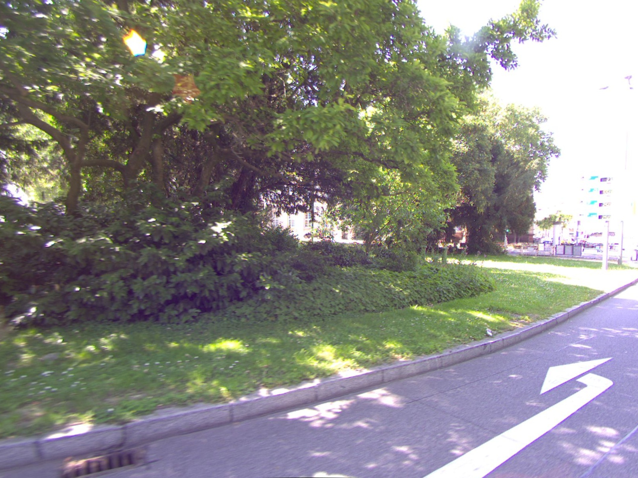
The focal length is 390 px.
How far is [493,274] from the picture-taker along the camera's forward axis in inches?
524

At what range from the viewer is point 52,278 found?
5.56 meters

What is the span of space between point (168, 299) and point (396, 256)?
6.53 m

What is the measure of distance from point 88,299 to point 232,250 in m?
2.44

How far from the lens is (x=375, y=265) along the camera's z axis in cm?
1090

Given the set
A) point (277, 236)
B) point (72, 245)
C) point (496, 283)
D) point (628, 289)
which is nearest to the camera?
point (72, 245)

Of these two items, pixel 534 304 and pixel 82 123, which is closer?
pixel 82 123

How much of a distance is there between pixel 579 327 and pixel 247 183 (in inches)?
418

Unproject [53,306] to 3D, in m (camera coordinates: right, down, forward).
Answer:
(-3.46, 0.85, 5.07)

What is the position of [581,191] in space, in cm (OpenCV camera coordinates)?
(1343, -236, 2032)

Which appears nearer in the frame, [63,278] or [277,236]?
[63,278]

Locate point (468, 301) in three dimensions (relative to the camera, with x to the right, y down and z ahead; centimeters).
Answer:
(306, 124, 808)

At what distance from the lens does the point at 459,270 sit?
32.9 feet

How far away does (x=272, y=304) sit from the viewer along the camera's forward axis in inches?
234

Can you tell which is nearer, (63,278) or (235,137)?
(235,137)

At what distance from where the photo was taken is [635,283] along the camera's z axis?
15.3 m

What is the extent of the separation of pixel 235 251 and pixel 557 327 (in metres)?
5.93

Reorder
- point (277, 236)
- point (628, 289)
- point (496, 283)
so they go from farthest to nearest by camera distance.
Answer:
point (277, 236)
point (628, 289)
point (496, 283)

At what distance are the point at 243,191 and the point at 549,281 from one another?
10587 mm

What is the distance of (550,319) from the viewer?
7.58 meters

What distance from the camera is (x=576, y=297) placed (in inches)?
398

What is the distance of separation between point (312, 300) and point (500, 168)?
26.5m

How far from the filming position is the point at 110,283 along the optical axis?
499 cm
